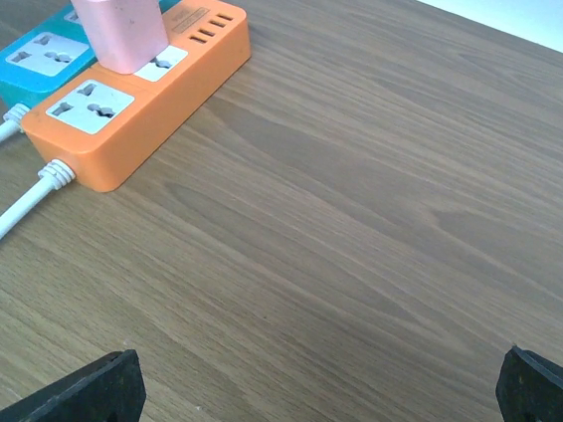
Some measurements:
**Moving your eyes upward from the bottom of the picture, which do you hit first: the pink plug seen at (x=119, y=30) or the orange strip seen at (x=139, y=108)?**
the orange strip

**A person stands in front of the camera, facing it. Which of their hands, right or left, is nearer to the orange strip seen at (x=139, y=108)?**
right

**If you crop this photo from the bottom edge upward, is the orange strip seen at (x=139, y=108) the last of the two to be cut away, compared with the pink plug seen at (x=119, y=30)?**
no

**Which half of the photo would you search to find the pink plug seen at (x=119, y=30), right or left?**
left

